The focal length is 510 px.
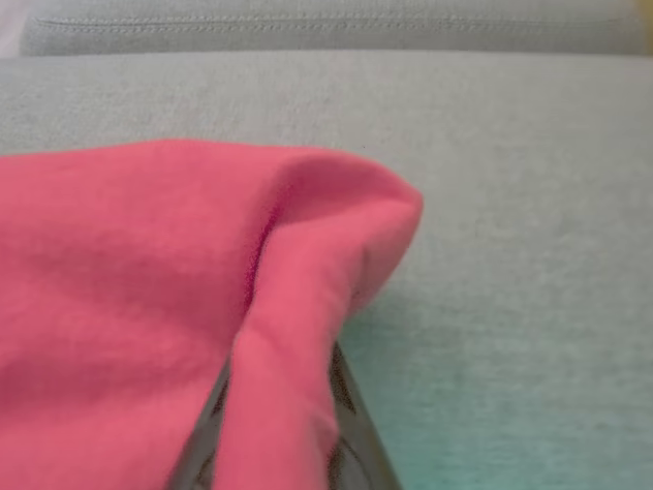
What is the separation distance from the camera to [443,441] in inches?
4.59

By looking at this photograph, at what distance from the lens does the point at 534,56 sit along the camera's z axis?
29.0 centimetres

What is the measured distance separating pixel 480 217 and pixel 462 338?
0.170 feet

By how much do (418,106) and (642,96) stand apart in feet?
0.346

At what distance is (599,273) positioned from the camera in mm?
158

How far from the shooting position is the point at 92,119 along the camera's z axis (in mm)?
216

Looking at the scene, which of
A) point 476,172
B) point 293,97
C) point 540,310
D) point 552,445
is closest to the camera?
point 552,445

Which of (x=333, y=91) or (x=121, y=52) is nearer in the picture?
(x=333, y=91)

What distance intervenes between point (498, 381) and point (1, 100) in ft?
0.797

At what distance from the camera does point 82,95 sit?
0.773ft

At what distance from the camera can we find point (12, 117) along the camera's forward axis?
0.717ft

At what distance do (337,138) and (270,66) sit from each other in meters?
0.083

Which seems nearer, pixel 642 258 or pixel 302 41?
pixel 642 258

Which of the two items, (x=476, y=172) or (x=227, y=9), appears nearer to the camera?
(x=476, y=172)

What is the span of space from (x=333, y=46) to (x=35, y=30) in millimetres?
256

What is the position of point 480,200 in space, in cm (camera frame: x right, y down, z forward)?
(5.2, -1.5, 18.2)

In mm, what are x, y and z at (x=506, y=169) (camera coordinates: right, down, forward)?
(65, -27, 196)

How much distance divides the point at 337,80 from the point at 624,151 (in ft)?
0.410

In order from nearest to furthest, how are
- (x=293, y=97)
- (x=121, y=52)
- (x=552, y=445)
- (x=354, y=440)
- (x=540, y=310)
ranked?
(x=354, y=440), (x=552, y=445), (x=540, y=310), (x=293, y=97), (x=121, y=52)

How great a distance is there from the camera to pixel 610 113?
236 millimetres

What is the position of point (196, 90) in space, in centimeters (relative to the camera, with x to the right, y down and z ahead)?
(-6.1, -7.2, 24.1)

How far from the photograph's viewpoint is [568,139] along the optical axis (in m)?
0.216

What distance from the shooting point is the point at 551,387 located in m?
0.128
